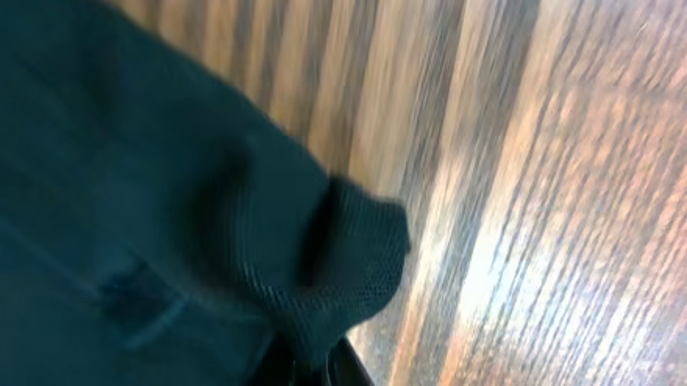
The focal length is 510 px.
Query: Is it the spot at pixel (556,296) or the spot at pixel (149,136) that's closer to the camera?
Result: The spot at pixel (149,136).
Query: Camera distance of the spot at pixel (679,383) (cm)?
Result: 15.2 centimeters.
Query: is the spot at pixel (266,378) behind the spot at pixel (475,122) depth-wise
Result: No.
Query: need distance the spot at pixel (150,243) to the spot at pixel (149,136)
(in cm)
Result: 2.5 centimeters.
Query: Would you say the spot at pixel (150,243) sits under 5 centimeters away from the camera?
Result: No.
